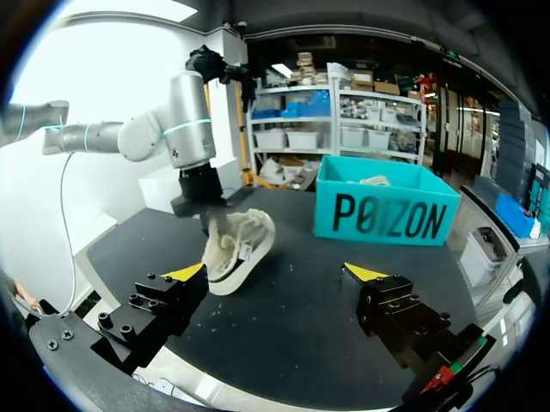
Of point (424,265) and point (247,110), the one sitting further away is point (247,110).
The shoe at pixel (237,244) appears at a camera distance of 14.0 in.
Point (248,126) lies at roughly 94.8 in from the camera.
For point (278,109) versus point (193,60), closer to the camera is point (193,60).
